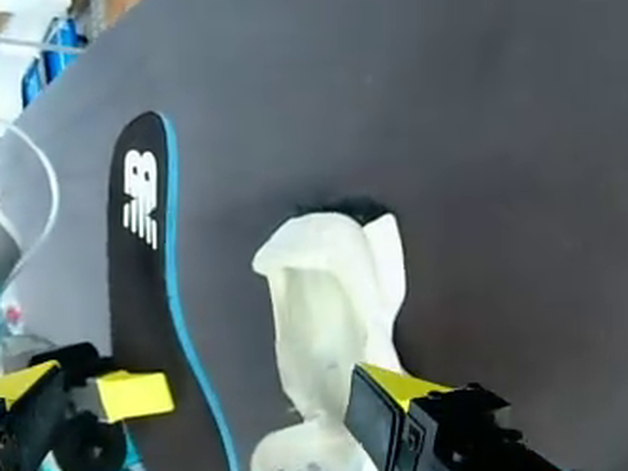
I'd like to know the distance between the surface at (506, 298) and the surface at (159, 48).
about 46.6cm
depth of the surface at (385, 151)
about 33.0cm
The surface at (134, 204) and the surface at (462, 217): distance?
about 24.2cm
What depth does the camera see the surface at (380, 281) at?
about 30.4cm
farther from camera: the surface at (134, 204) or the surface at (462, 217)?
the surface at (462, 217)
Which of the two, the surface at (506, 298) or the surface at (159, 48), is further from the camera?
the surface at (159, 48)
